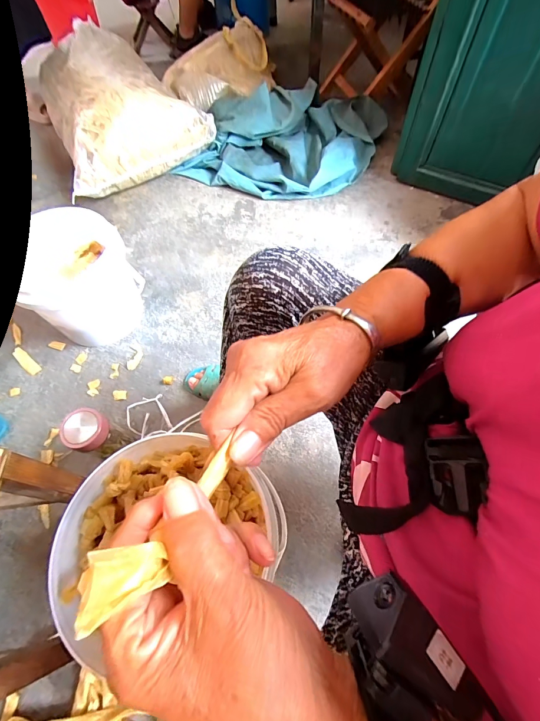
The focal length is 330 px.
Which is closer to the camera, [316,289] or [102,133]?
[316,289]

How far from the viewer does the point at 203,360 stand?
80.3 centimetres

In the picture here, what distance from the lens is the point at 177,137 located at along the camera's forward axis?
3.438 ft

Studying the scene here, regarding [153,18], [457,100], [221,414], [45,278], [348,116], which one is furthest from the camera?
[153,18]

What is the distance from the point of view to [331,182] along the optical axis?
1.070 meters

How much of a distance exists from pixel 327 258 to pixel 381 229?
0.217 m

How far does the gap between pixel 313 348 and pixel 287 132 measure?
4.226 feet

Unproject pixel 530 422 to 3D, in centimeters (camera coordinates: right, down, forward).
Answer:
(12.7, 3.0, 16.3)

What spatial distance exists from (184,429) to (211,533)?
0.602m

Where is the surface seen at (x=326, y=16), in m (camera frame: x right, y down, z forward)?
(0.285, -1.738, 1.683)

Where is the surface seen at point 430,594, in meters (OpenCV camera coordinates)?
(0.103, 0.150, 0.213)

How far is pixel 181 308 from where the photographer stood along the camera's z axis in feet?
2.881

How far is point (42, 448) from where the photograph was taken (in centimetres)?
70.1

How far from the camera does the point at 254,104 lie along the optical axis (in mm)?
1089

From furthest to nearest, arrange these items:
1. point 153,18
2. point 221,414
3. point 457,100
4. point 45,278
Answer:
point 153,18 → point 457,100 → point 45,278 → point 221,414

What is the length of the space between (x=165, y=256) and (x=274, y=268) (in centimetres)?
74.8

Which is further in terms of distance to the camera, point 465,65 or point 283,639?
point 465,65

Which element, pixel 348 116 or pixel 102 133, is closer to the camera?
pixel 102 133

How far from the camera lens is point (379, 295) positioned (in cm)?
22.9

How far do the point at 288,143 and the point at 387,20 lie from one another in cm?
62.4

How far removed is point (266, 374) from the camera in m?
0.180

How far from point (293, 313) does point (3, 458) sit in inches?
10.81

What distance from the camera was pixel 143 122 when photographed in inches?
38.38
